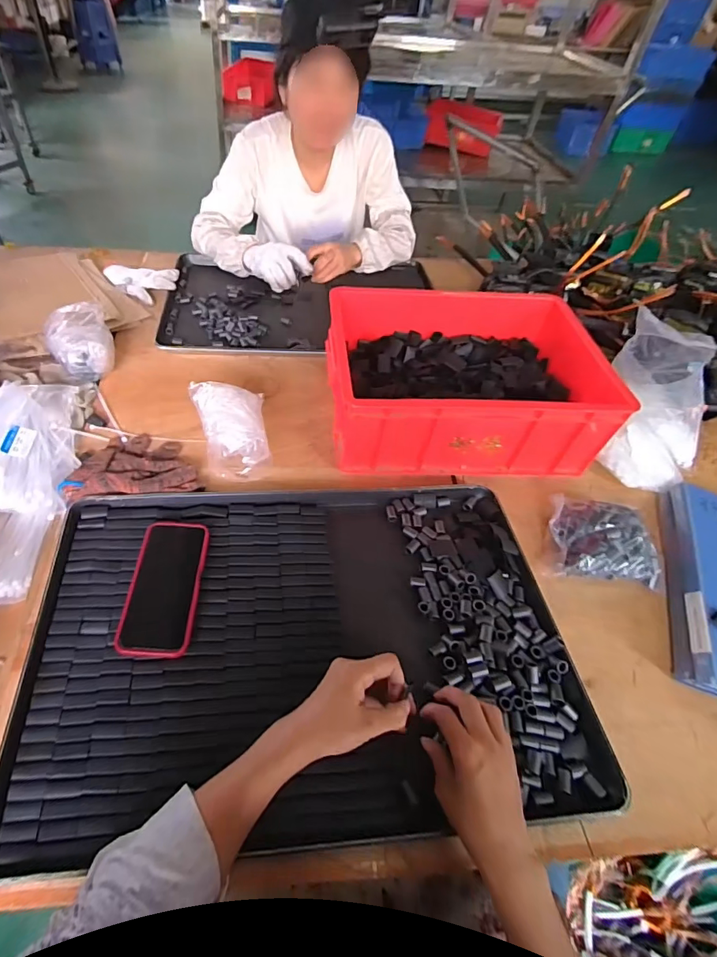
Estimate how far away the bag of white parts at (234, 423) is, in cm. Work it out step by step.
Endpoints: (229, 384), (230, 476)
Real span ≈ 14.2 cm
Apparent span = sqrt((230 - 229)^2 + (476 - 384)^2) = 92 px
Focal length ≈ 460 px
Distance from the camera = focal length * real span / apparent span = 460 * 14.2 / 92 = 71.0 cm
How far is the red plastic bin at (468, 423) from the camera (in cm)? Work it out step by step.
Endpoints: (329, 387), (633, 393)
Real span ≈ 50.0 cm
Apparent span = sqrt((633 - 329)^2 + (393 - 387)^2) = 304 px
Distance from the camera = focal length * real span / apparent span = 460 * 50.0 / 304 = 75.7 cm
